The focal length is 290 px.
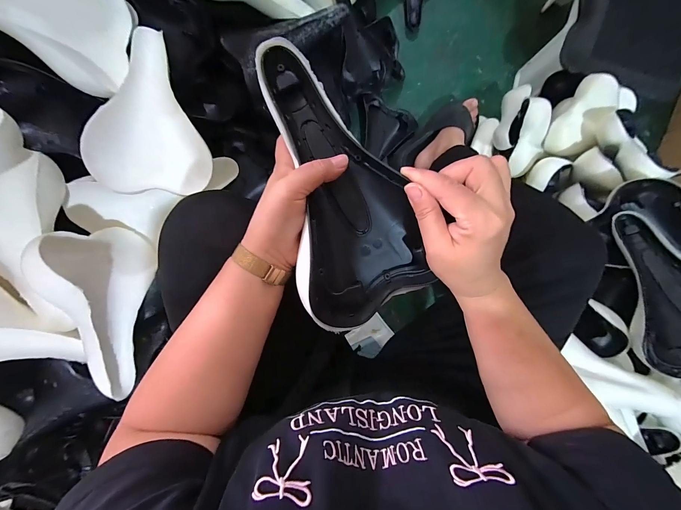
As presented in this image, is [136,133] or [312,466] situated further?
[136,133]

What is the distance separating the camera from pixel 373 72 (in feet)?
2.30

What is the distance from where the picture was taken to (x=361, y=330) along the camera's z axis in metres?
0.57

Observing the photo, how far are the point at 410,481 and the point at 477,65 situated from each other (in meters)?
0.96

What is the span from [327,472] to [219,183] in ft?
1.40

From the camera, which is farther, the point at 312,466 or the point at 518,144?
the point at 518,144

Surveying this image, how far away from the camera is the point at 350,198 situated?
0.914 feet

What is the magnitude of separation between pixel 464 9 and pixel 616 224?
2.287 ft

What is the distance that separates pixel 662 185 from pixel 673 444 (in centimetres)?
48.1

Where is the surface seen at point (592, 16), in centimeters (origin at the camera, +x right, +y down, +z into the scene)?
(52.7, -49.8, 59.8)

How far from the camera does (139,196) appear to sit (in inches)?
18.48

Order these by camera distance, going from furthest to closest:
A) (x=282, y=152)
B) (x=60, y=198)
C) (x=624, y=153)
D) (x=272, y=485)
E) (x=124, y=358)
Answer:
(x=624, y=153) → (x=124, y=358) → (x=60, y=198) → (x=282, y=152) → (x=272, y=485)

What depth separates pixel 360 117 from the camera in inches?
29.59

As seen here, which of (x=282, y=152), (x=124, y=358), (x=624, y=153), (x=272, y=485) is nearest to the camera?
(x=272, y=485)

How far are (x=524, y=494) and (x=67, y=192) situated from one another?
0.62 metres

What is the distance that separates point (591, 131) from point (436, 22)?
0.49 m

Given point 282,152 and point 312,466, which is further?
point 282,152

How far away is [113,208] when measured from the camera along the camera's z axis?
1.532 feet

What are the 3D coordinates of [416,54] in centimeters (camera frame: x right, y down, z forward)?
(20.7, -54.5, 77.9)

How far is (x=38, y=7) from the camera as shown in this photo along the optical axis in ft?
1.28

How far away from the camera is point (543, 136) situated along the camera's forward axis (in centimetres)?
63.7

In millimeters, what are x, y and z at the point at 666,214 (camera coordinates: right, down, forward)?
(545, -69, 480)

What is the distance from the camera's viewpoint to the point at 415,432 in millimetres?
216
